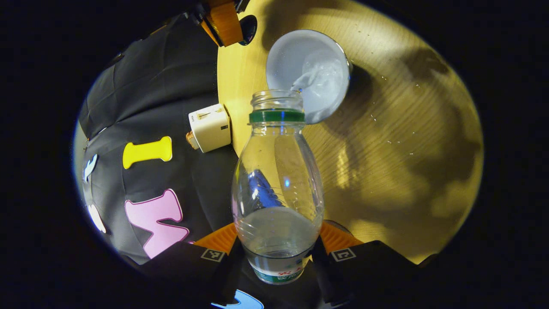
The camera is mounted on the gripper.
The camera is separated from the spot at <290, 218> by 2.9 inches.
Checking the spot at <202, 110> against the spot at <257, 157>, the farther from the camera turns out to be the spot at <202, 110>.
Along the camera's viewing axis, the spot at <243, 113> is 13.5 inches out.
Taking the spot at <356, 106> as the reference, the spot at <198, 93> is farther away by 18.1 inches.
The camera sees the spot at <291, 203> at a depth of 2.9 inches.
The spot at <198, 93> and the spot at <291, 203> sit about 28.3 inches from each other.
